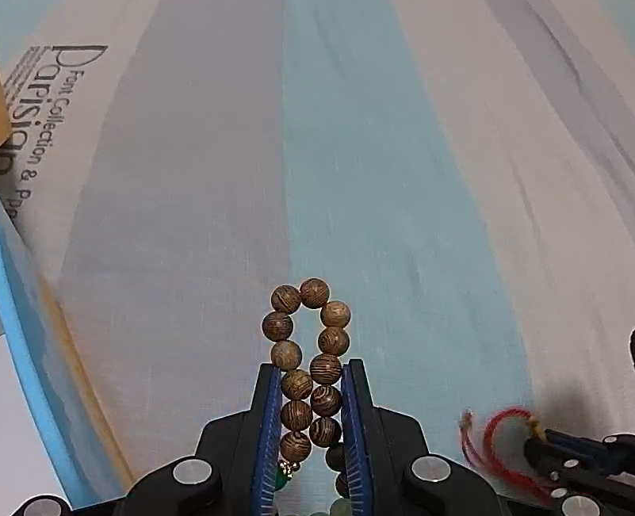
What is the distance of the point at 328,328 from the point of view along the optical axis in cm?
12.8

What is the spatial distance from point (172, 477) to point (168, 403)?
0.607 ft

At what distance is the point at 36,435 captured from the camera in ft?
0.726

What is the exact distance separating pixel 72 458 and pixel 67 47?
458mm

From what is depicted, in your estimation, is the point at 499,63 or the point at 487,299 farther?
the point at 499,63

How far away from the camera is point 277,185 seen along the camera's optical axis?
341 millimetres

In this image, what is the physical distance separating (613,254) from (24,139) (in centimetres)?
49.3

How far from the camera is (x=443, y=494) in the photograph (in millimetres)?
70

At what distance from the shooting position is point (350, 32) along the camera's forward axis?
48.4cm

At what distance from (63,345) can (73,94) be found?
269mm

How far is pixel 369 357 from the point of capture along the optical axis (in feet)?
0.901

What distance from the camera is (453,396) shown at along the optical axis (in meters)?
0.266

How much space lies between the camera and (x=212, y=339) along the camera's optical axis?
269mm

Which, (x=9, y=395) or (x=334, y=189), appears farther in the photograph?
(x=334, y=189)

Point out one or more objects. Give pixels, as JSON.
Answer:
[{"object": "brown wooden-bead bracelet", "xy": [308, 369]}]

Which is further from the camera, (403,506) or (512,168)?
(512,168)

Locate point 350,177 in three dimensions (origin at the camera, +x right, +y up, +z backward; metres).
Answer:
(0.024, 0.059, -0.355)

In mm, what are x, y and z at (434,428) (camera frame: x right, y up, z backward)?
(66, -95, -256)
